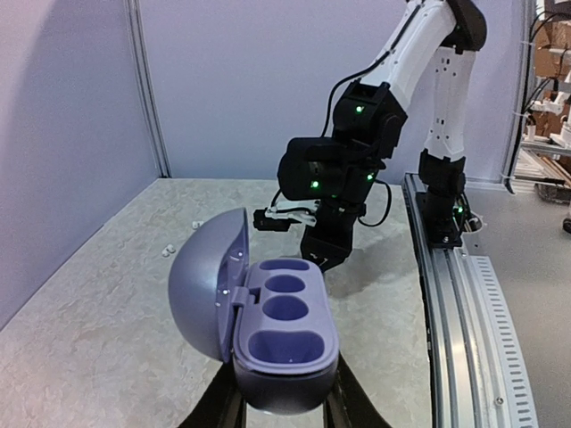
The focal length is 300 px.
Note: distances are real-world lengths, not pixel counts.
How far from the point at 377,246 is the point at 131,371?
0.448 meters

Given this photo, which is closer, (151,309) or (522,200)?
(151,309)

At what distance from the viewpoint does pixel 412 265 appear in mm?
474

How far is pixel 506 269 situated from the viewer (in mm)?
429

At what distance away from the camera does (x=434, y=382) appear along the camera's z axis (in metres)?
0.299

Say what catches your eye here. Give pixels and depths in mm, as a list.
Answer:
- open case [285, 334]: 72 mm

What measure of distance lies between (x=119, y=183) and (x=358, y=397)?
2.726 ft

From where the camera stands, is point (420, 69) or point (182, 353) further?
point (182, 353)

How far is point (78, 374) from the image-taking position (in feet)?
1.049

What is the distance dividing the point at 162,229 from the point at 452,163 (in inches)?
23.50

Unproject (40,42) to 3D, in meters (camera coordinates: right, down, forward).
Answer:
(-0.513, -0.354, 0.431)

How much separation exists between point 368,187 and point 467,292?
0.794ft

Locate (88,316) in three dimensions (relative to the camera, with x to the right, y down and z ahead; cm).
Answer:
(-32.7, 17.9, 41.8)

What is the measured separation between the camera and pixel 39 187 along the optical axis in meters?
0.493

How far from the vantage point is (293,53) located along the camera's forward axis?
0.673 m

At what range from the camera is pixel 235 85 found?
2.467ft

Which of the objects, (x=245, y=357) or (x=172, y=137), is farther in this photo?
(x=172, y=137)

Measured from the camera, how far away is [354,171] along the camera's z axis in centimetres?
35.2
